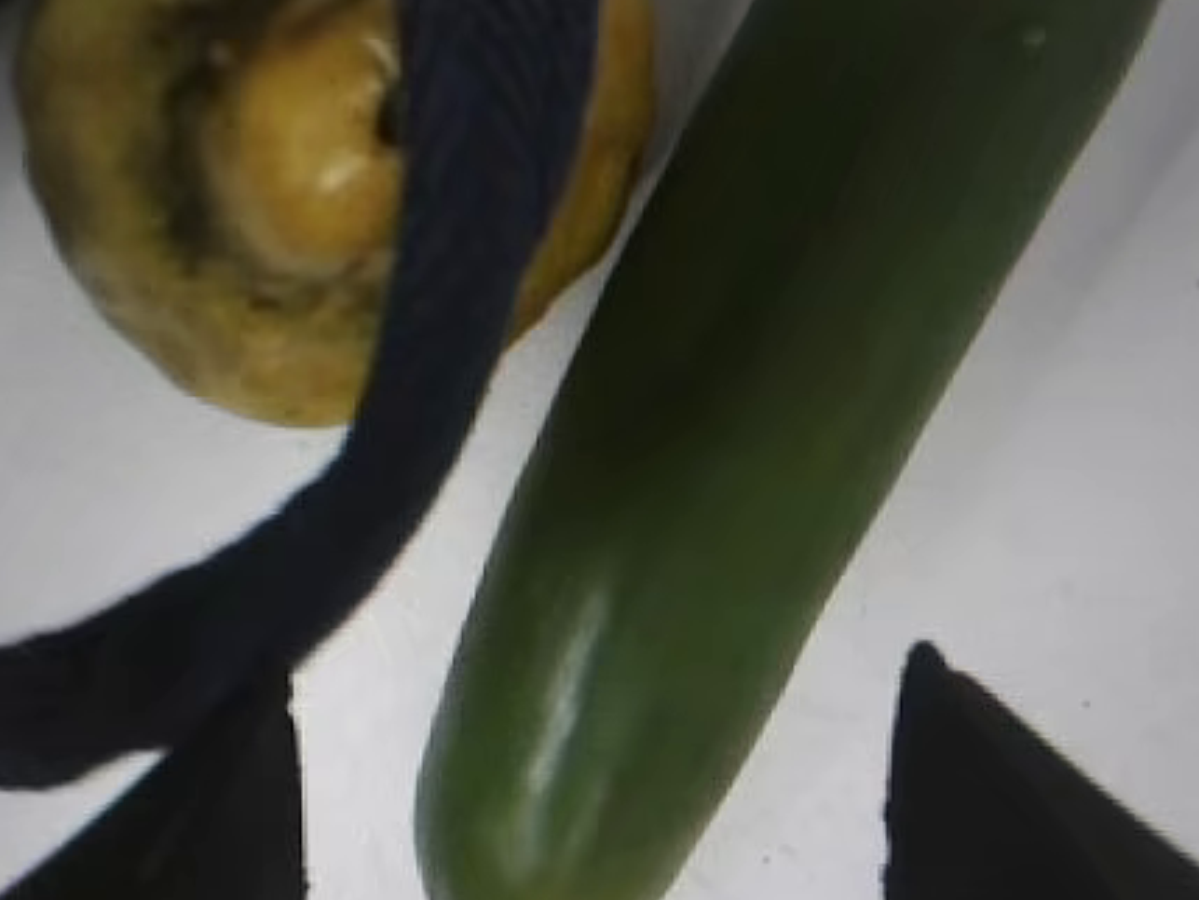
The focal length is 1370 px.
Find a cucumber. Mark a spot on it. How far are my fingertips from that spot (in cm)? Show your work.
Where the fingertips would meet: pixel (591, 767), depth: about 12.1 cm
Cucumber: pixel (795, 395), depth: about 15.7 cm
Ahead = object depth - fingertip depth = 15.7 - 12.1 = 3.6 cm
Right of the fingertips: about 2.3 cm
Down from the fingertips: about -3.5 cm
Distance = sqrt(ahead^2 + right^2 + down^2) = sqrt(3.6^2 + 2.3^2 + (-3.5)^2) = 5.5 cm
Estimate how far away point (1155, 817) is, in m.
0.21
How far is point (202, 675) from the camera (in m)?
0.12
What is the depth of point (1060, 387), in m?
0.20
